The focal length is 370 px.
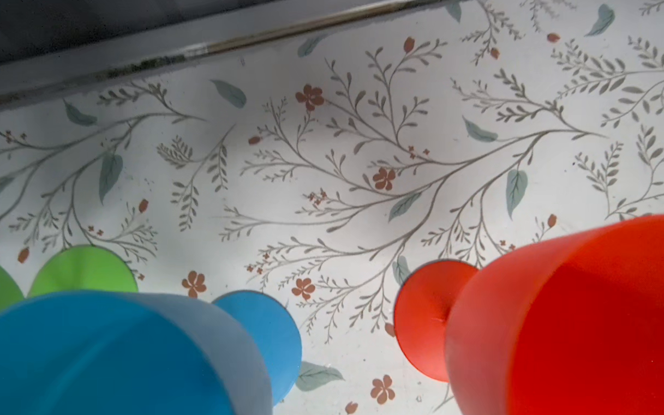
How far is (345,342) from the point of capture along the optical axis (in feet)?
0.789

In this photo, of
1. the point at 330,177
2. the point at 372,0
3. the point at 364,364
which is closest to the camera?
the point at 364,364

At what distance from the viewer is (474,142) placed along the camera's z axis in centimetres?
26.4

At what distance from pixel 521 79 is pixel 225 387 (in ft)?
0.911

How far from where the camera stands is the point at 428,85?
0.270 m

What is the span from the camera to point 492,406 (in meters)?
0.088

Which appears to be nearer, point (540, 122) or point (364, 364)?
point (364, 364)

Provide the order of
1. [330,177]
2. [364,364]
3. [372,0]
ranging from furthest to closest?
[372,0], [330,177], [364,364]

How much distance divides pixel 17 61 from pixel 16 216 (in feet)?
0.379

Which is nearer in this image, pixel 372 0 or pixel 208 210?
pixel 208 210

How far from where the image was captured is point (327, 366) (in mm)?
238

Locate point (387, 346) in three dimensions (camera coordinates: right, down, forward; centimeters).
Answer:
(3.7, 8.7, 24.0)

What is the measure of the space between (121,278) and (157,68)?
14.3cm

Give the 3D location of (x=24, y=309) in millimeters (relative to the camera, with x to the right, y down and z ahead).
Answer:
(-74, 23, 85)

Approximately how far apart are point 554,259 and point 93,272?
0.265m

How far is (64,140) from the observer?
0.851 feet

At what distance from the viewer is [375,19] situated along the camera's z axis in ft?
0.908

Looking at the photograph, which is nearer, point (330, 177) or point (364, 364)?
point (364, 364)

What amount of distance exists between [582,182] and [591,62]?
8.3 cm

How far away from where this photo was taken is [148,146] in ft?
0.852

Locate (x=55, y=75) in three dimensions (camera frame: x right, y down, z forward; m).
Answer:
(-0.207, -0.092, 0.278)

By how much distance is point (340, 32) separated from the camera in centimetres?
27.5

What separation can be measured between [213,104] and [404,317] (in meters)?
0.192
